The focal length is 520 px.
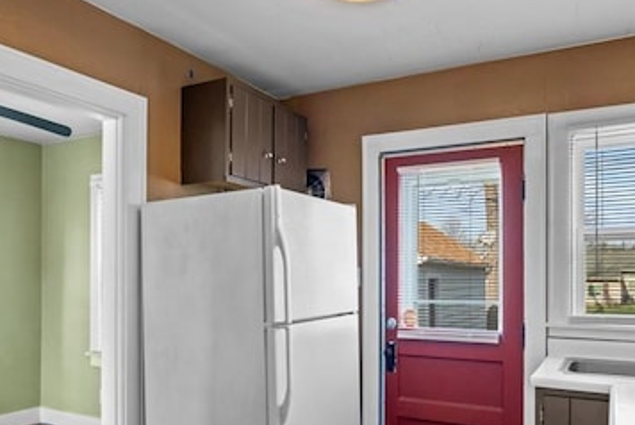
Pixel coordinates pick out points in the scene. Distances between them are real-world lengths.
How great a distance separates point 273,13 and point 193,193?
1022mm

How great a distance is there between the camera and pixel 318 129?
11.4ft

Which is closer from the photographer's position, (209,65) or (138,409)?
(138,409)

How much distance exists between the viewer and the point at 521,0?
233 cm

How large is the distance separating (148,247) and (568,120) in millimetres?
2183

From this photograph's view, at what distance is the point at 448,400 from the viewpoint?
2858 mm

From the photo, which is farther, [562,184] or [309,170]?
[309,170]

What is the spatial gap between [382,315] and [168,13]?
193 cm

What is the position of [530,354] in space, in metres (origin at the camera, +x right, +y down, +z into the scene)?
(1.13, 0.75, 2.63)

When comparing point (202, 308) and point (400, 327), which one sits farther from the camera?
point (400, 327)

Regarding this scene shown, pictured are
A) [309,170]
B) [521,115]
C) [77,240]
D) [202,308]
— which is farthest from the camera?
[77,240]

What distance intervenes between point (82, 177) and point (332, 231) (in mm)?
2832

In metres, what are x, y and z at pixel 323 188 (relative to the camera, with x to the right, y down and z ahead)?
(0.05, -0.14, 3.41)

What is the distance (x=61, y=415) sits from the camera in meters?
4.37

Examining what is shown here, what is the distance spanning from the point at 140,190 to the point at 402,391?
1837mm

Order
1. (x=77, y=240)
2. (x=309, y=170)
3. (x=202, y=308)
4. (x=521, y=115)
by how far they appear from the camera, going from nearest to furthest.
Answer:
1. (x=202, y=308)
2. (x=521, y=115)
3. (x=309, y=170)
4. (x=77, y=240)

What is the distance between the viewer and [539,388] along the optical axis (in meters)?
2.05

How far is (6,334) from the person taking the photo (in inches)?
172

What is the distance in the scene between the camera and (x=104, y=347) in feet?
8.13

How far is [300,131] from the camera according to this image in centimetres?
341

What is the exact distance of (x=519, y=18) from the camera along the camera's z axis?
8.15 ft

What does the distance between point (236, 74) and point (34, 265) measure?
2.71m

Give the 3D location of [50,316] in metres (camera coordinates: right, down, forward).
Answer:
(-2.28, 0.92, 4.57)
